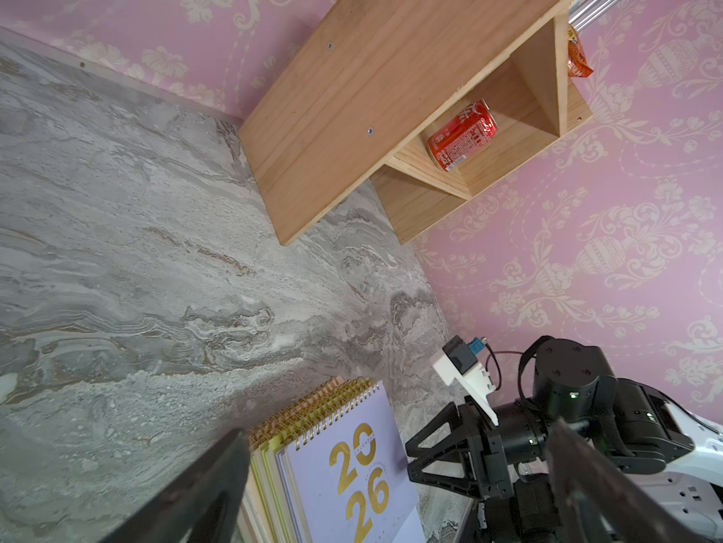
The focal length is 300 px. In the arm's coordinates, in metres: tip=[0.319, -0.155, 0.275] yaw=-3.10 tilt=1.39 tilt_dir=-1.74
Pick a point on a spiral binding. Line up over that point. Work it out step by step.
Spiral binding: at (371, 387)
Where the gripper would land: (110, 538)
Gap right in the picture: about 0.158 m
Gap up in the picture: about 0.136 m
Picture right, in the arm's axes = (cos(yaw), sin(yaw)) = (cos(-3.10), sin(-3.10)) = (-0.999, -0.042)
Picture up, in the arm's axes = (-sin(yaw), cos(yaw)) = (0.042, -0.999)
Move = gap right * picture right + gap up * picture up = 0.158 * (-0.999, -0.042) + 0.136 * (0.042, -0.999) = (-0.152, -0.143) m
Target = tip + move = (0.319, -0.155) + (-0.152, -0.143) = (0.167, -0.298) m
Length of the move = sqrt((-0.152)^2 + (-0.143)^2) = 0.209 m
Already lined up (within 0.02 m)? 0.209 >= 0.02, so no
